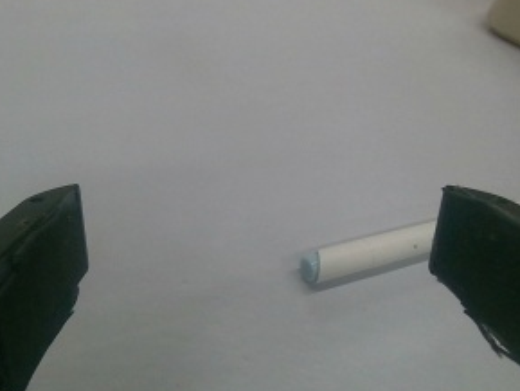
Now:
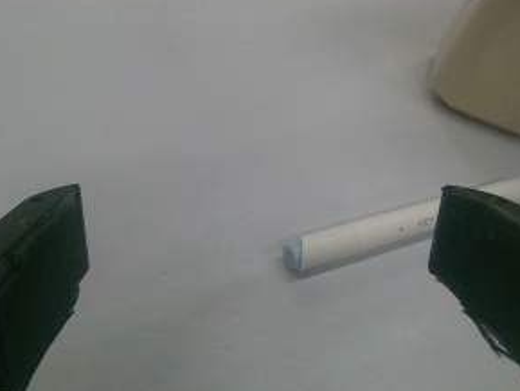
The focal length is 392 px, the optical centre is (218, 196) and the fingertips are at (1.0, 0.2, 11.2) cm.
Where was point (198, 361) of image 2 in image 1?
[215, 368]
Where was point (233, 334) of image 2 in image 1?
[249, 343]
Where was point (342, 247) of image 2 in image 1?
[359, 261]
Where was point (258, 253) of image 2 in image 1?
[273, 264]
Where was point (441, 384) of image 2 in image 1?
out of view
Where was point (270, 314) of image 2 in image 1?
[287, 325]
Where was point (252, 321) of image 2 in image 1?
[269, 331]
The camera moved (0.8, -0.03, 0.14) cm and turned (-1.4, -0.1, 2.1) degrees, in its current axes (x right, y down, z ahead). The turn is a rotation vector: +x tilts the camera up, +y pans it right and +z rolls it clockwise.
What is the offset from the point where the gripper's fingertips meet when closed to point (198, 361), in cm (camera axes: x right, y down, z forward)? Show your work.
In image 1: (215, 368)
Lens distortion: small
Without the rotation = (215, 368) rotated by (1.4, 0.1, -2.1) degrees = (222, 357)
Disparity in x = 222 − 198 = 24 px
Pixels from centre = 222 − 218 = 4 px
Depth = (focal length × move right − pixels from centre × move ahead) ÷ disparity = (392 × 0.8 − 4 × 0.14) ÷ 24 = (313.6 − 0.56) ÷ 24 = 313.04 ÷ 24 = 13.0 cm
Right of the camera = (x − centre x) × depth ÷ focal length = (198 − 218) × 13.0 ÷ 392 = -0.7 cm
Down from the camera = (y − centre y) × depth ÷ focal length = (361 − 196) × 13.0 ÷ 392 = 5.5 cm
From the fingertips = (right, down, depth) − fingertips = (-0.7, 5.5, 13.0) − (1.0, 0.2, 11.2) = (-1.7, 5.3, 1.8) cm
Would closing now pinch that exact spot? no
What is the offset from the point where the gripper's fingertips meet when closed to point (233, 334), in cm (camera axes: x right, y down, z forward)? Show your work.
In image 1: (249, 343)
Lens distortion: small
Without the rotation = (249, 343) rotated by (1.4, 0.1, -2.1) degrees = (255, 331)
Disparity in x = 255 − 233 = 22 px
Pixels from centre = 255 − 218 = 37 px
Depth = (focal length × move right − pixels from centre × move ahead) ÷ disparity = (392 × 0.8 − 37 × 0.14) ÷ 22 = (313.6 − 5.18) ÷ 22 = 308.42 ÷ 22 = 14.0 cm
Right of the camera = (x − centre x) × depth ÷ focal length = (233 − 218) × 14.0 ÷ 392 = 0.5 cm
Down from the camera = (y − centre y) × depth ÷ focal length = (334 − 196) × 14.0 ÷ 392 = 4.9 cm
From the fingertips = (right, down, depth) − fingertips = (0.5, 4.9, 14.0) − (1.0, 0.2, 11.2) = (-0.5, 4.7, 2.8) cm
Would closing now pinch that exact spot? no
